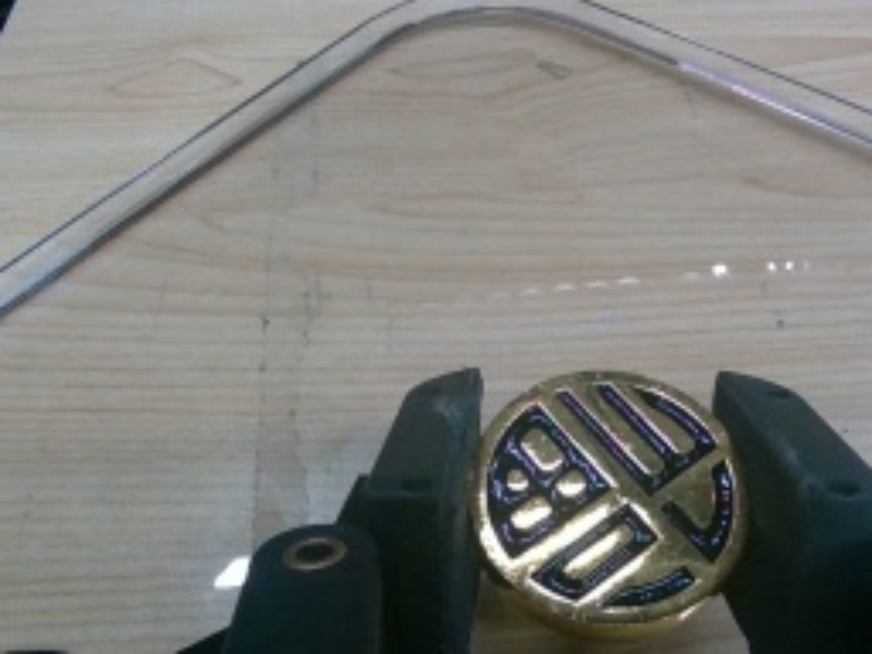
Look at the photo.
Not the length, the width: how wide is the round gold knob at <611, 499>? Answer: 0.027 m.
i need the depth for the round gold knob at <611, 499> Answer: 0.075 m.
